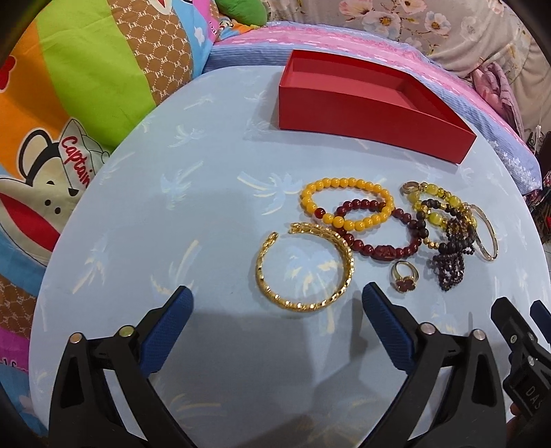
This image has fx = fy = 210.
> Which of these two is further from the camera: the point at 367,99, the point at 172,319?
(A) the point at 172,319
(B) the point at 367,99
B
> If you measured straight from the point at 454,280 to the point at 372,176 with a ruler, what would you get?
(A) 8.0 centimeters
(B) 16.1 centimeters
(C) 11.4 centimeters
C
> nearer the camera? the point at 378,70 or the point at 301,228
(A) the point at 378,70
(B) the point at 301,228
B
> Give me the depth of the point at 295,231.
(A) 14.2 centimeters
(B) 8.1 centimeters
A
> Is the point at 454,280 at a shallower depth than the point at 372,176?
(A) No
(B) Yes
B
